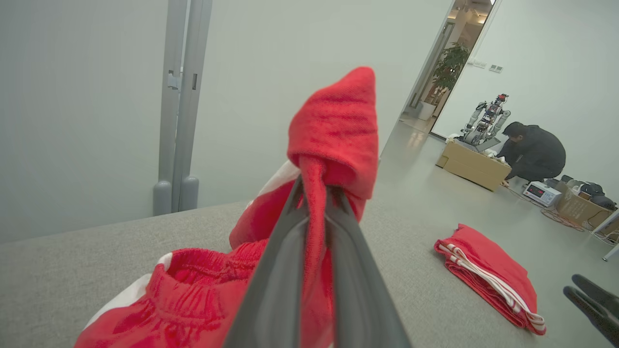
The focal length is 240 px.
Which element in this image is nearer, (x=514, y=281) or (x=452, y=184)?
(x=514, y=281)

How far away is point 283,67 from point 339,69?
216 millimetres

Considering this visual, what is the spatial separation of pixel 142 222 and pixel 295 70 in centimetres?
52.3

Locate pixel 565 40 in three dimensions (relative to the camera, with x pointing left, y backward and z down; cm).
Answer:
(-318.8, -272.6, -157.7)

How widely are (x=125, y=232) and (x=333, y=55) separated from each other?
2.200ft

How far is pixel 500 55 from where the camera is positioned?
332.1cm

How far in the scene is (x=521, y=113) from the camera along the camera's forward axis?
311.8 centimetres

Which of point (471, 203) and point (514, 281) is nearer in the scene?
point (514, 281)

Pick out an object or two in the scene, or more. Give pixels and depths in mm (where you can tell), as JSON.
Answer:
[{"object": "cardboard box", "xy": [472, 166], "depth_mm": 2290}, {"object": "garment", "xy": [338, 125]}, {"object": "person", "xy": [531, 152], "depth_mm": 2563}]

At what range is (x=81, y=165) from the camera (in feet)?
1.444

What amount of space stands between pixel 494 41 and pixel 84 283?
4763mm

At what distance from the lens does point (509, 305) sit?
32.7cm

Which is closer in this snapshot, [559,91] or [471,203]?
[471,203]

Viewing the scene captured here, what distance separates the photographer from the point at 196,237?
291mm

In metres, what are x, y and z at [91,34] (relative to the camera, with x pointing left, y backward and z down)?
(0.352, -0.362, -0.216)

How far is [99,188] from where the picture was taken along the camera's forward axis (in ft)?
1.578

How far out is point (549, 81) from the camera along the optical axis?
2.877 meters

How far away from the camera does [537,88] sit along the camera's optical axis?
117.08 inches
